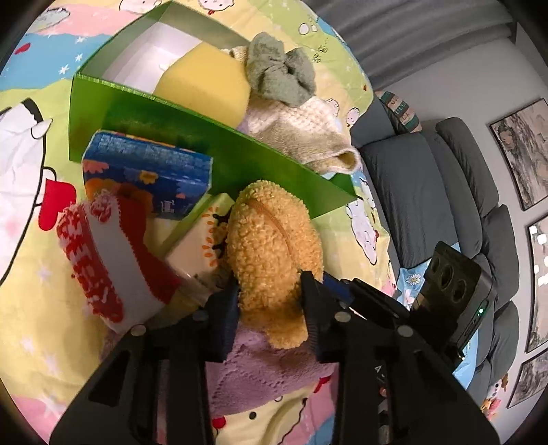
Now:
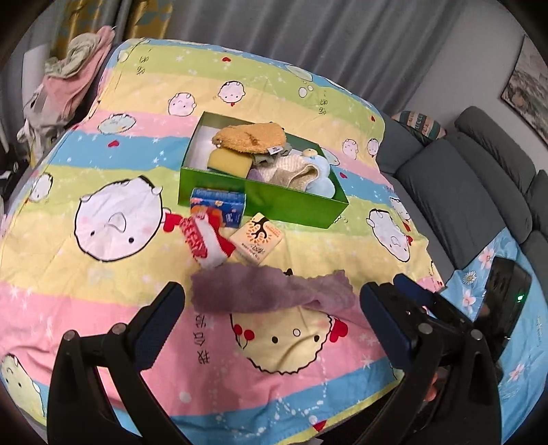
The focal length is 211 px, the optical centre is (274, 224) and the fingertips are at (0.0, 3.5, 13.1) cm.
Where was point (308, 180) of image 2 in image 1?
[336, 167]
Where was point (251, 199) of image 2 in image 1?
[217, 166]
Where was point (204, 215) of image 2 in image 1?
[111, 206]
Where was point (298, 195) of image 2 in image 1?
[305, 178]
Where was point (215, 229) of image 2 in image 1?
[136, 242]
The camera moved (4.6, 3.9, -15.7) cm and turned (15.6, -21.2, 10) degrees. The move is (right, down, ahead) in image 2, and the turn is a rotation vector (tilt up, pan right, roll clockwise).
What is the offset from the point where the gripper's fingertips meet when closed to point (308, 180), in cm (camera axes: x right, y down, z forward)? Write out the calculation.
Same point in image 1: (336, 167)
Lens distortion: small
Corrected for the turn = (336, 167) rotated by (-15.6, 21.2, -10) degrees = (422, 202)
Disparity in x = 422 - 308 = 114 px
Pixels from centre = 422 - 274 = 148 px
Depth = (focal length * move right - pixels from centre * move ahead) / disparity = (211 * 4.6 - 148 * (-15.7)) / 114 = (970.6 - (-2323.6)) / 114 = 3294.2 / 114 = 28.9 cm
Right of the camera = (x - centre x) * depth / focal length = (308 - 274) * 28.9 / 211 = 4.7 cm
Down from the camera = (y - centre y) * depth / focal length = (180 - 224) * 28.9 / 211 = -6.0 cm
From the fingertips = (right, down, depth) - fingertips = (4.7, -6.0, 28.9) - (0.0, 3.5, 13.1) = (4.7, -9.5, 15.8) cm
Would closing now pinch that exact spot? no
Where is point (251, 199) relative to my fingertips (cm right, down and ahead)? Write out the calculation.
Same point in image 1: (217, 166)
Lens distortion: small
Corrected for the turn = (217, 166) rotated by (-15.6, 21.2, -10) degrees = (293, 229)
Disparity in x = 293 - 251 = 42 px
Pixels from centre = 293 - 274 = 19 px
Depth = (focal length * move right - pixels from centre * move ahead) / disparity = (211 * 4.6 - 19 * (-15.7)) / 42 = (970.6 - (-298.3)) / 42 = 1268.9 / 42 = 30.2 cm
Right of the camera = (x - centre x) * depth / focal length = (251 - 274) * 30.2 / 211 = -3.3 cm
Down from the camera = (y - centre y) * depth / focal length = (199 - 224) * 30.2 / 211 = -3.6 cm
From the fingertips = (right, down, depth) - fingertips = (-3.3, -3.6, 30.2) - (0.0, 3.5, 13.1) = (-3.3, -7.1, 17.1) cm
Would closing now pinch that exact spot? no
